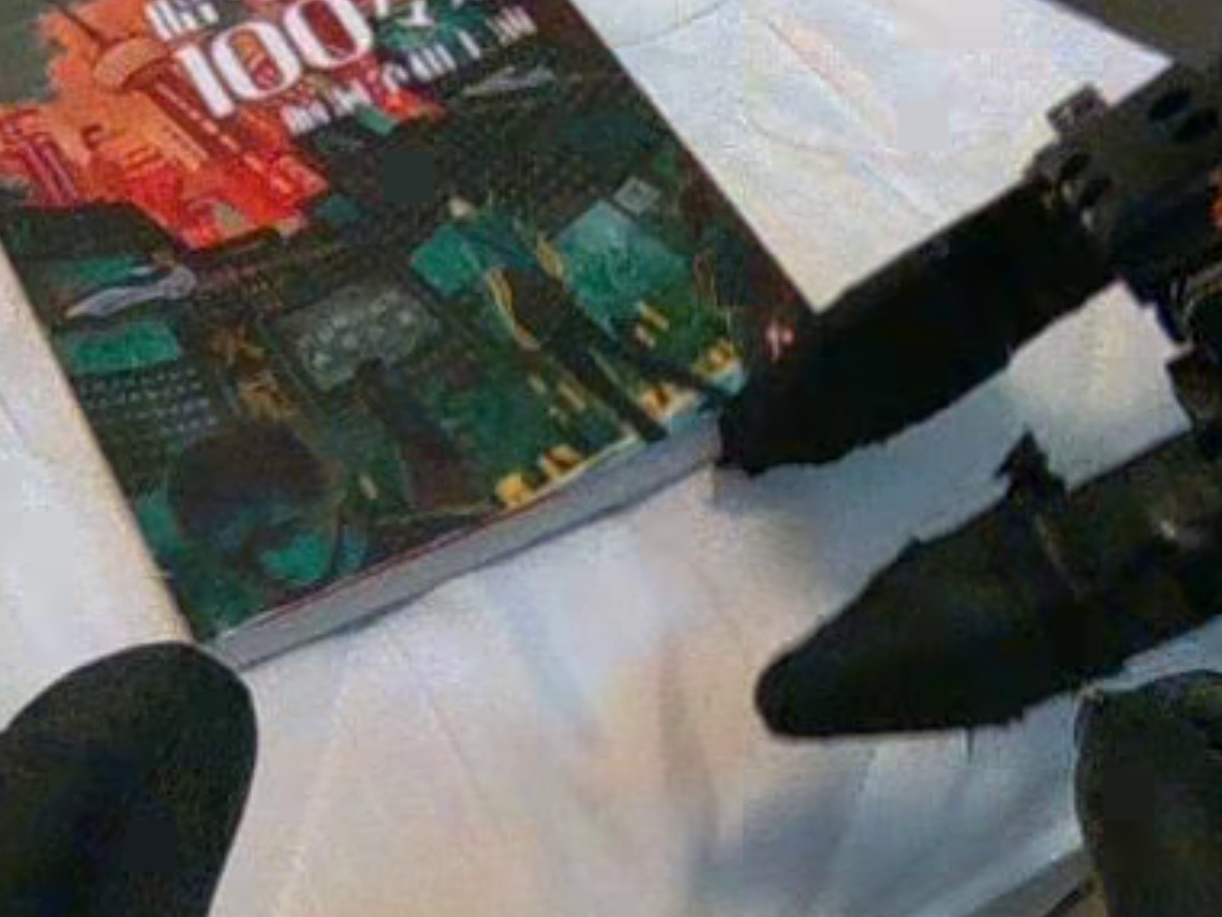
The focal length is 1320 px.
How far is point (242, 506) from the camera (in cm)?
25.9
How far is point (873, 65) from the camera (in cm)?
31.7
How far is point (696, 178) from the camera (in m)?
0.29
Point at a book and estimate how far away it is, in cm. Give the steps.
Position in the image: (390, 291)
Edges: (56, 351), (626, 73)
Size in pixels = √((626 - 56)² + (351 - 73)²) = 634 px
Actual size ≈ 14.1 cm
Depth = focal length · actual size / size in pixels = 1320 · 14.1 / 634 = 29.4 cm
